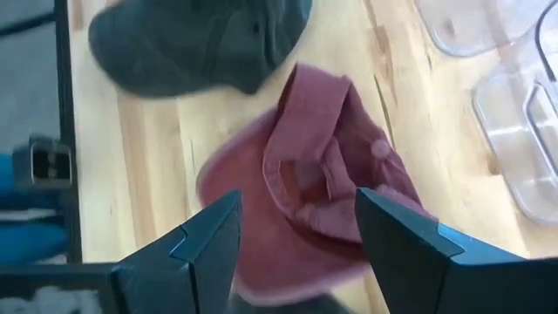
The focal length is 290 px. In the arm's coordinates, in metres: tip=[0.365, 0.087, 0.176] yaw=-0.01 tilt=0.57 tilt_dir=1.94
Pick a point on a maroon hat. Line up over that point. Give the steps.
Maroon hat: at (328, 188)
Where the gripper would land: (328, 205)
Gap right in the image ≈ -0.001 m
Gap up in the image ≈ 0.015 m
Image right, in the arm's axes = (cos(yaw), sin(yaw)) = (cos(-0.01), sin(-0.01)) = (1.000, -0.010)
Image up, in the arm's axes = (-sin(yaw), cos(yaw)) = (0.010, 1.000)
Move = gap right * image right + gap up * image up = -0.001 * (1.000, -0.010) + 0.015 * (0.010, 1.000) = (-0.001, 0.015) m
New position = tip + move = (0.365, 0.087) + (-0.001, 0.015) = (0.364, 0.102) m
Distance to move = sqrt((-0.001)^2 + 0.015^2) = 0.015 m
Lined up before moving (within 0.02 m)? 0.015 < 0.02, so yes
